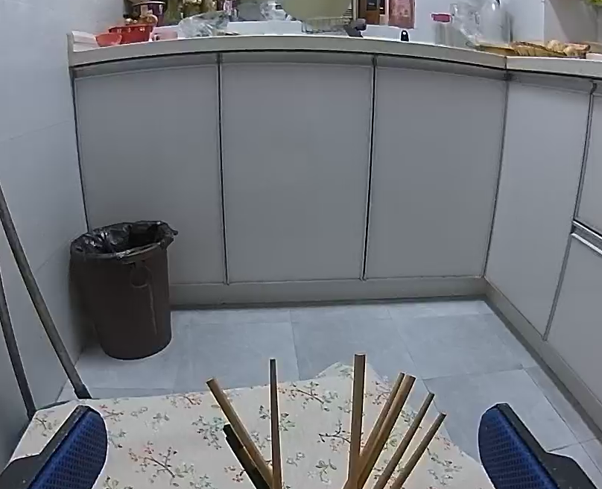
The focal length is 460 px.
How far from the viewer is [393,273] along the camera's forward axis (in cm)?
137.3

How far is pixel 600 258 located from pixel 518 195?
1.263 feet

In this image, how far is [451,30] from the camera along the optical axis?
1.49 metres

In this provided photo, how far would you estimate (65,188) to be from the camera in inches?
41.63

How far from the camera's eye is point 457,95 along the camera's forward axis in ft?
3.89

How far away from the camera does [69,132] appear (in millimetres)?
1077

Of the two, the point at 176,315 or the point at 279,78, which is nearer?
the point at 279,78

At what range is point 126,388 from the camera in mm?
998

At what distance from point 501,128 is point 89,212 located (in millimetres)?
1206

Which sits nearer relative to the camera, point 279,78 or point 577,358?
point 577,358

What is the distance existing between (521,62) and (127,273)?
1139mm

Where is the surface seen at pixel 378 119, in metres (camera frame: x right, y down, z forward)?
(0.206, -0.337, 1.193)

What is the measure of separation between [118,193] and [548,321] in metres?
1.19

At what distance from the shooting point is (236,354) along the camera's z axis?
1.15 meters

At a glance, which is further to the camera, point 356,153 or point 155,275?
point 356,153

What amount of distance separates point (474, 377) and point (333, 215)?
1.907 feet

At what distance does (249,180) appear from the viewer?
1222 millimetres

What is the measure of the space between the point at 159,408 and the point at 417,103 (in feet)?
3.30

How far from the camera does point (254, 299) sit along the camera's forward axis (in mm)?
1359

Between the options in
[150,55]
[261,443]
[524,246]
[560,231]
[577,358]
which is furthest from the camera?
[524,246]

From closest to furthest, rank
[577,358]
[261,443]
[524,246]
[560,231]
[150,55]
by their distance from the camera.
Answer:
[261,443], [577,358], [560,231], [150,55], [524,246]

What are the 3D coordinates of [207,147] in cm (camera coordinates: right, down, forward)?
(-24.5, -25.9, 117.8)

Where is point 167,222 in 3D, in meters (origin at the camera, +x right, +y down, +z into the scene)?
(-0.372, -0.065, 1.244)
